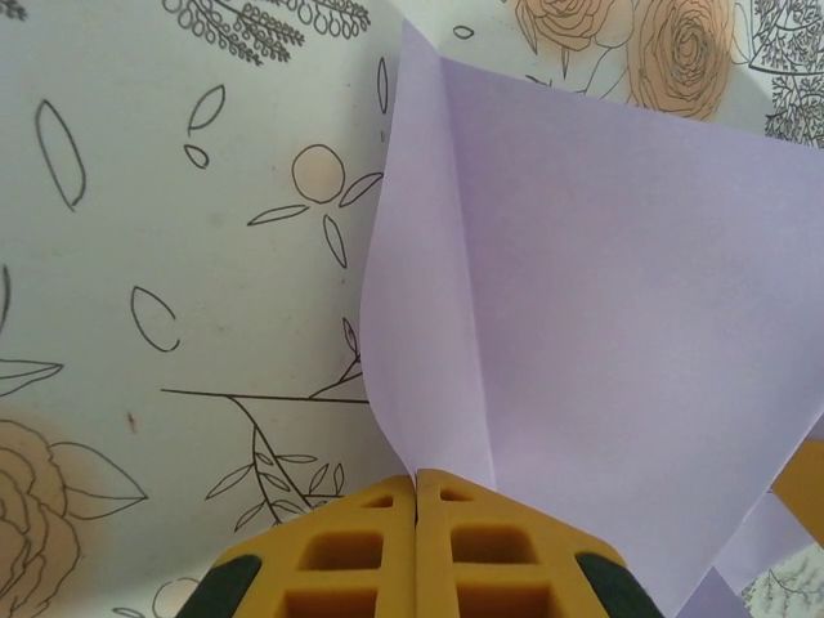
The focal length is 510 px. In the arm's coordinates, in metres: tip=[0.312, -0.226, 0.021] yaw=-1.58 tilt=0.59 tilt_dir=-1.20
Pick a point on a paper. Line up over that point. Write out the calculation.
Paper: at (594, 301)
Going straight down, the gripper lands at: (386, 469)
Error right in the image ≈ 0.047 m
Error up in the image ≈ 0.030 m
Image right, in the arm's axes = (cos(yaw), sin(yaw)) = (cos(-1.58), sin(-1.58)) = (-0.009, -1.000)
Image up, in the arm's axes = (-sin(yaw), cos(yaw)) = (1.000, -0.009)
Move = error right × image right + error up × image up = 0.047 × (-0.009, -1.000) + 0.030 × (1.000, -0.009) = (0.030, -0.047) m
Goal = tip + move = (0.312, -0.226) + (0.030, -0.047) = (0.342, -0.273) m
Distance to move = √(0.030² + (-0.047)²) = 0.056 m
Lined up to begin with (within 0.02 m)? 0.056 ≥ 0.02, so no
